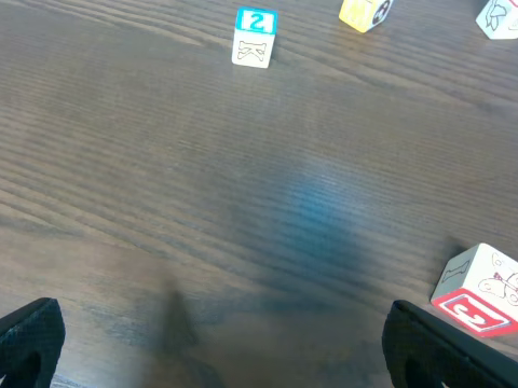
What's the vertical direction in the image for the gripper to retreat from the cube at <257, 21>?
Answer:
Down
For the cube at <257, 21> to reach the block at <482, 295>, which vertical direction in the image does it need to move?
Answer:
Down
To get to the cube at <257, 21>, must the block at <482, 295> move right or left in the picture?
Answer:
Left
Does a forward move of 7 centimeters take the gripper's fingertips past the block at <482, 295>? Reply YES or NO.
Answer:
YES
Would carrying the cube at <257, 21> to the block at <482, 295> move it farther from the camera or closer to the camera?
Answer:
Closer
